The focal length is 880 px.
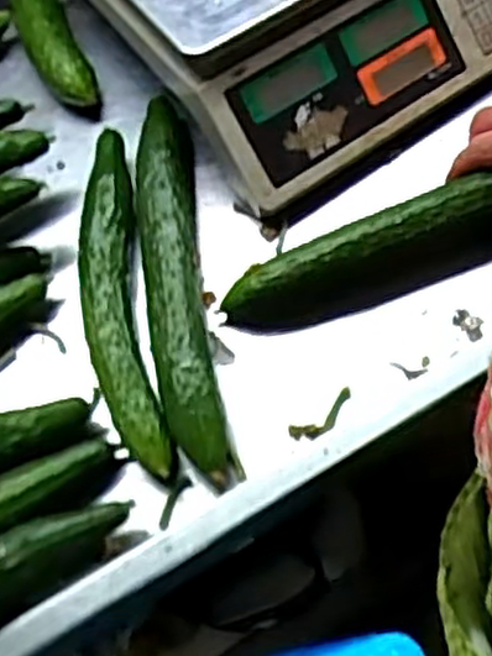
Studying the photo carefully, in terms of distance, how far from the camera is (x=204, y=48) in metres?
0.55

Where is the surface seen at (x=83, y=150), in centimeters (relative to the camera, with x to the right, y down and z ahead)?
(-11.9, -13.2, 64.8)

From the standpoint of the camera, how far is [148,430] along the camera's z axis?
20.71 inches

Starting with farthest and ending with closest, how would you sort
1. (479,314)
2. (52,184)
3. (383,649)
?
1. (52,184)
2. (479,314)
3. (383,649)

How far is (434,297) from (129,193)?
217 mm

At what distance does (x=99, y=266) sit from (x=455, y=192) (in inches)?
9.32

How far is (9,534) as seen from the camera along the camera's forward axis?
1.634 ft

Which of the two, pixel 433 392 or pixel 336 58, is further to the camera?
pixel 336 58

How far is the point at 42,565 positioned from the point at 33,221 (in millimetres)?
242

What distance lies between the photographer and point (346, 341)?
22.24 inches

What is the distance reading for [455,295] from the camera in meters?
0.57

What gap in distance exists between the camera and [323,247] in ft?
1.83

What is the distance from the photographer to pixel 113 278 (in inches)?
22.61

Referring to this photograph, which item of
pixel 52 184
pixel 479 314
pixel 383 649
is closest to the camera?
pixel 383 649

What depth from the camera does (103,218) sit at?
0.58m

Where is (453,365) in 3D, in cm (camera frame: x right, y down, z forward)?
(12.9, 2.2, 54.3)

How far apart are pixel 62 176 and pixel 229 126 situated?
0.469ft

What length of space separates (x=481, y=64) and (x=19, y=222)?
35.1cm

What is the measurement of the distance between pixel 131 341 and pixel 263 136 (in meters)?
0.16

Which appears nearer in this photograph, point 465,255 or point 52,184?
point 465,255

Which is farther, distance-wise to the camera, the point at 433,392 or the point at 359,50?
the point at 359,50

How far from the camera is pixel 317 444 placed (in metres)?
0.53

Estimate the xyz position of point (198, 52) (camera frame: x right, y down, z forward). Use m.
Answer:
(-0.031, -0.177, 0.551)
